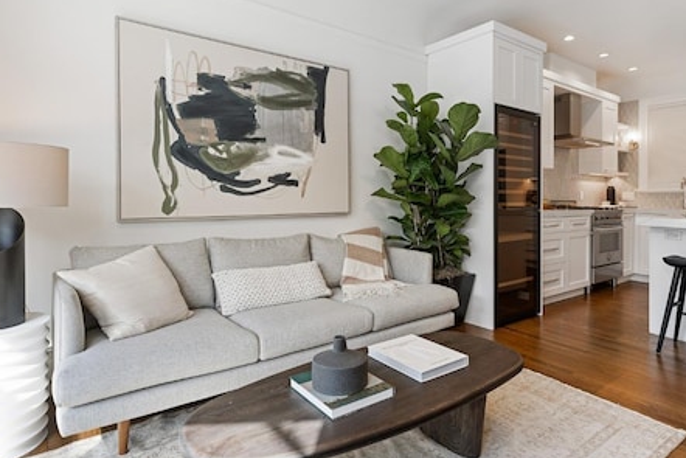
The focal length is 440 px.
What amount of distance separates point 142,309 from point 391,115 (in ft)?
8.67

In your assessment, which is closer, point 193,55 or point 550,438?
point 550,438

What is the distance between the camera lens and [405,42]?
13.2 ft

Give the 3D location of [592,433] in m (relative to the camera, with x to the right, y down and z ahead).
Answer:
(1.20, 0.98, 2.01)

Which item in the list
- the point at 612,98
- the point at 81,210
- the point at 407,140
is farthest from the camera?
the point at 612,98

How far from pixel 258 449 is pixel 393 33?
3.62 meters

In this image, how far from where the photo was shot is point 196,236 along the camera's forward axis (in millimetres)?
3195

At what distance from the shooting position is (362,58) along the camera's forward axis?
3809mm

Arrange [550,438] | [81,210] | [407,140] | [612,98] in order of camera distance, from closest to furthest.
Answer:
[550,438], [81,210], [407,140], [612,98]

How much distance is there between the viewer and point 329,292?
3051 mm

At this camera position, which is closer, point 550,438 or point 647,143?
point 550,438

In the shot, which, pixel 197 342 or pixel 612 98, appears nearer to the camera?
pixel 197 342

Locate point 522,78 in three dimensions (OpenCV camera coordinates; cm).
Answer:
(167, -140, 385)

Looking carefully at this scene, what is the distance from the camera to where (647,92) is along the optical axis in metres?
5.70

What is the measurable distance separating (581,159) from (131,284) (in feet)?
17.9

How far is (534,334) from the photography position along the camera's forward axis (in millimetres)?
3538

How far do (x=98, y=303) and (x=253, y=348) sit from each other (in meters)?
0.77

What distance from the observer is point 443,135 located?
3.89 meters

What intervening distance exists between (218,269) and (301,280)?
526 mm

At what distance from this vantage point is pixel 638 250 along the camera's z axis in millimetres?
5541

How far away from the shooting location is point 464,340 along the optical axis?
2122 millimetres

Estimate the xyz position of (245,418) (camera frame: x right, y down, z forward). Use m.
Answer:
(-0.29, 0.59, 1.46)

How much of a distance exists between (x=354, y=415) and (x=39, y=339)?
5.24ft
